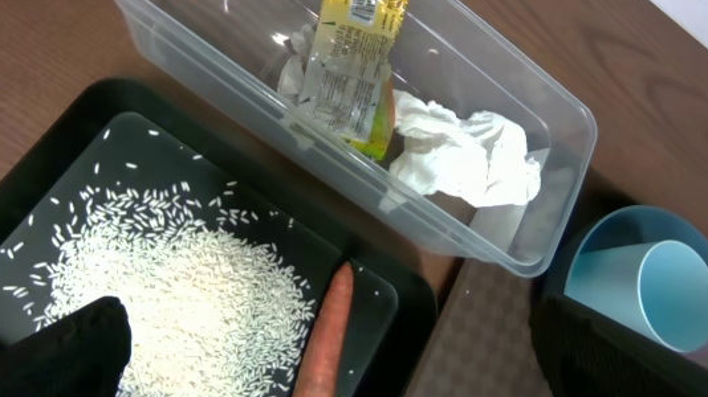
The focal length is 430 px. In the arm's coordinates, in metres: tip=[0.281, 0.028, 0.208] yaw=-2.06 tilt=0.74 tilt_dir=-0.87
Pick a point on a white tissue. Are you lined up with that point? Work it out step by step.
White tissue: pixel (462, 159)
Spot straight below the gripper: (224, 278)
Offset right in the picture: about 0.154 m
Offset up in the picture: about 0.084 m
Picture right, in the arm's axes = (cos(yaw), sin(yaw)) = (cos(-2.06), sin(-2.06)) = (-0.470, -0.883)
Picture up, in the arm's axes = (-sin(yaw), cos(yaw)) = (0.883, -0.470)
Move = offset right * picture right + offset up * picture up = 0.154 * (-0.470, -0.883) + 0.084 * (0.883, -0.470) = (0.002, -0.175) m
Target = tip + move = (0.281, 0.028) + (0.002, -0.175) = (0.283, -0.147) m
Length of the move = sqrt(0.002^2 + (-0.175)^2) = 0.175 m
Lined up (within 0.02 m)? 0.175 >= 0.02, so no
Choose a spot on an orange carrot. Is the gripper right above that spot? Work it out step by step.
Orange carrot: pixel (320, 363)
Spot straight below the gripper: (224, 278)
Offset right in the picture: about 0.064 m
Offset up in the picture: about -0.053 m
Picture right, in the arm's axes = (cos(yaw), sin(yaw)) = (cos(-2.06), sin(-2.06)) = (-0.470, -0.883)
Picture up, in the arm's axes = (-sin(yaw), cos(yaw)) = (0.883, -0.470)
Move = offset right * picture right + offset up * picture up = 0.064 * (-0.470, -0.883) + (-0.053) * (0.883, -0.470) = (-0.077, -0.032) m
Target = tip + move = (0.281, 0.028) + (-0.077, -0.032) = (0.204, -0.004) m
Length of the move = sqrt((-0.077)^2 + (-0.032)^2) = 0.083 m
Lined up (within 0.02 m)? 0.083 >= 0.02, so no
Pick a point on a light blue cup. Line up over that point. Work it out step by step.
Light blue cup: pixel (652, 285)
Spot straight below the gripper: (224, 278)
Offset right in the picture: about 0.322 m
Offset up in the picture: about -0.004 m
Picture right, in the arm's axes = (cos(yaw), sin(yaw)) = (cos(-2.06), sin(-2.06)) = (-0.470, -0.883)
Picture up, in the arm's axes = (-sin(yaw), cos(yaw)) = (0.883, -0.470)
Move = offset right * picture right + offset up * picture up = 0.322 * (-0.470, -0.883) + (-0.004) * (0.883, -0.470) = (-0.155, -0.282) m
Target = tip + move = (0.281, 0.028) + (-0.155, -0.282) = (0.126, -0.254) m
Length of the move = sqrt((-0.155)^2 + (-0.282)^2) = 0.322 m
Lined up already (within 0.02 m)? 0.322 >= 0.02, so no
